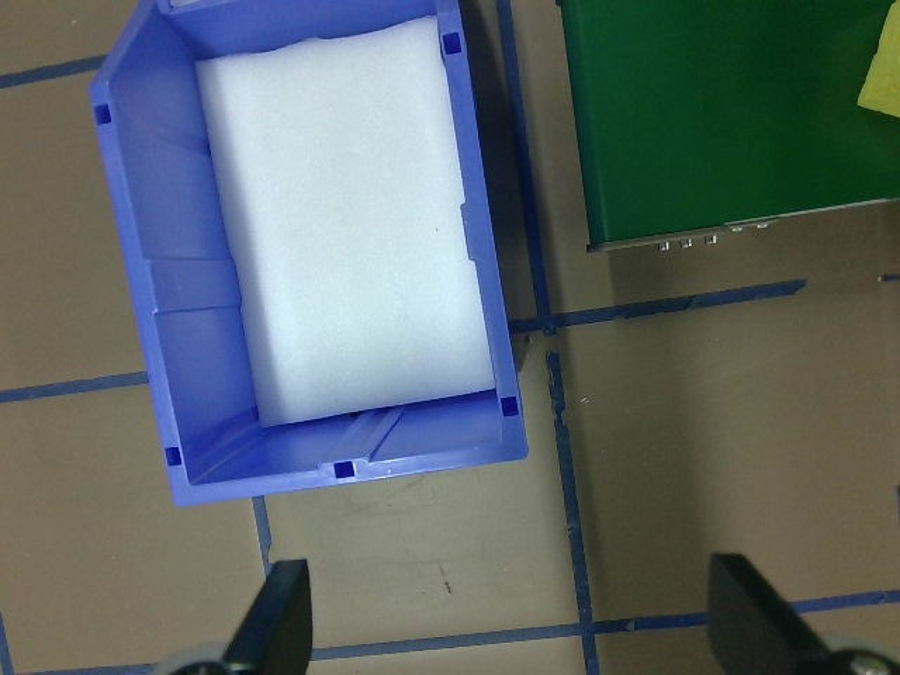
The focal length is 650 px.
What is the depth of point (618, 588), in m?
0.49
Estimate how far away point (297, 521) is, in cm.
50.9
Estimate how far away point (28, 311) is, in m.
0.51
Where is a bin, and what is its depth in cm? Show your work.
Location: (135, 280)
Edge pixels: (125, 260), (488, 206)
Size in pixels = √((488 - 125)² + (260 - 206)²) = 367 px
Actual size ≈ 20.1 cm
Distance = focal length · actual size / size in pixels = 650 · 20.1 / 367 = 35.6 cm
